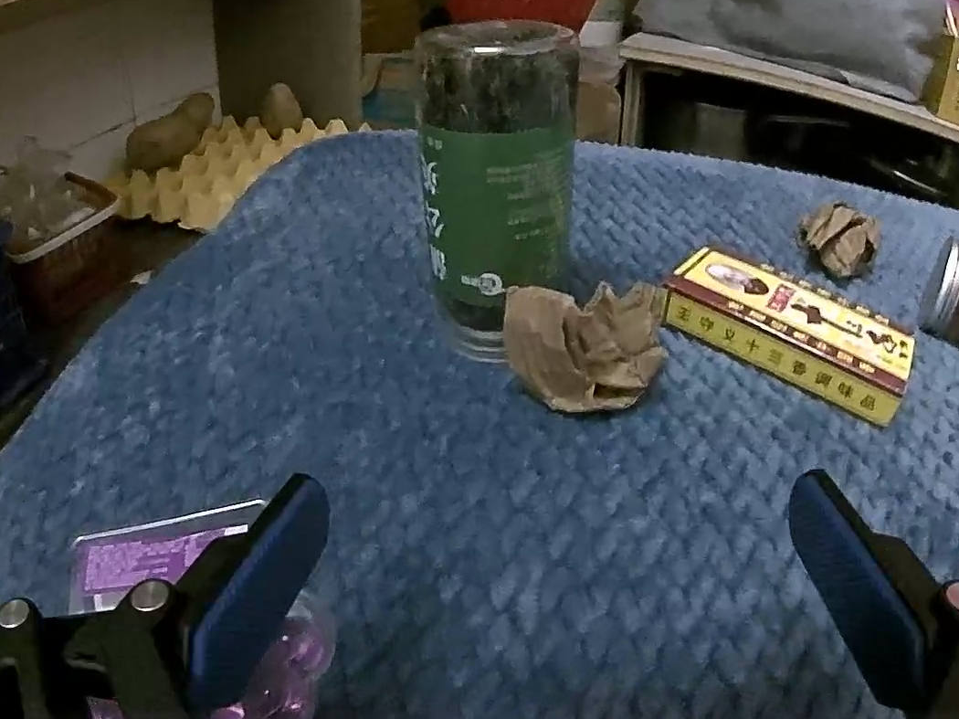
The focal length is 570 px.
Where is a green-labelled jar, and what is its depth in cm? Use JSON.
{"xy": [497, 83], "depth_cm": 16.5}
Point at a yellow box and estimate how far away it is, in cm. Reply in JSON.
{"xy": [761, 314], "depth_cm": 23.6}
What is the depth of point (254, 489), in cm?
16.5
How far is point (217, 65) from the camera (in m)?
0.68
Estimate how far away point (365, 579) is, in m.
0.15
